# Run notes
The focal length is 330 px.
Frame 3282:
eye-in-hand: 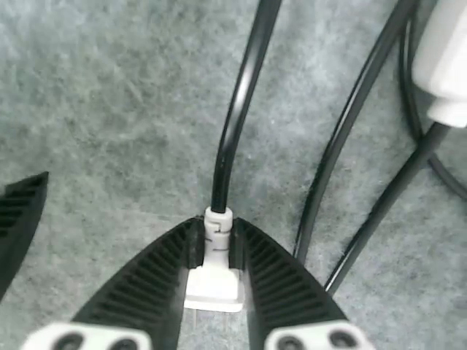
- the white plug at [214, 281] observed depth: 13.1 cm
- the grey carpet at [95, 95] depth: 11.9 cm
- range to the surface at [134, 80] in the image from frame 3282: 11.7 cm
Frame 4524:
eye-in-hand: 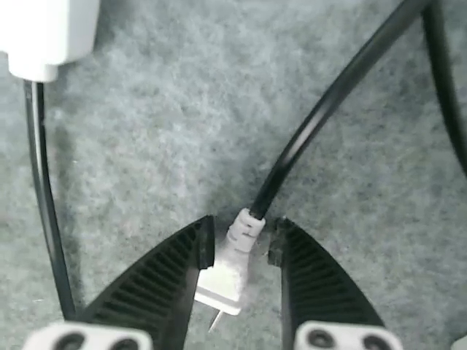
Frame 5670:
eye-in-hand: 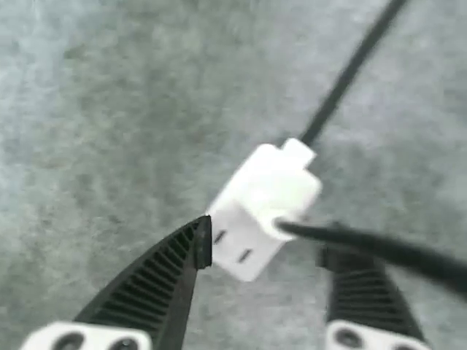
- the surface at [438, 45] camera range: 13.5 cm
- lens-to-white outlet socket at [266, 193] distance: 14.1 cm
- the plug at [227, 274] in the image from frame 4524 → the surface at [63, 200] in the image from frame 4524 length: 7.0 cm
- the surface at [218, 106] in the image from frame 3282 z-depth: 12.0 cm
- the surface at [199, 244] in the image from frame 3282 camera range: 11.8 cm
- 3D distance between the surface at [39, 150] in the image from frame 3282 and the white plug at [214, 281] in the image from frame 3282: 8.4 cm
